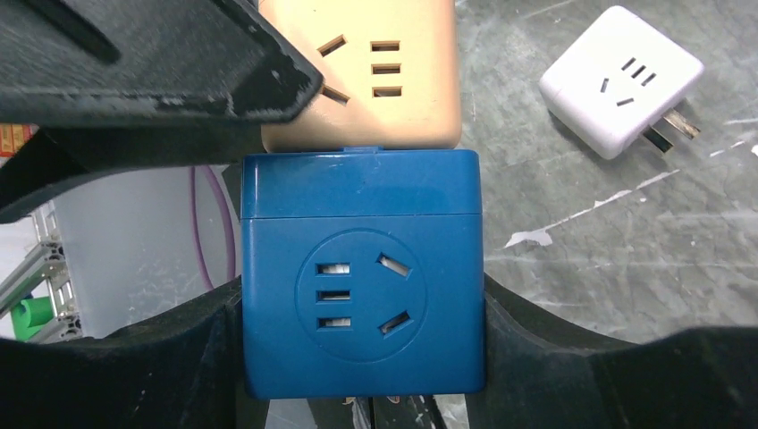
<question>Can the hand, opened 3.5 centimetres, get around the blue cube?</question>
<answer>no</answer>
<question>Please tell me whether the blue cube or the white cube socket at 625,73 is farther from the camera. Tell me briefly.</question>
<answer>The white cube socket, by depth.</answer>
<question>Could you work out the distance between the white cube socket at 625,73 and the blue cube at 364,258? No need to be exact. Tell me briefly.</question>
<answer>19 centimetres</answer>
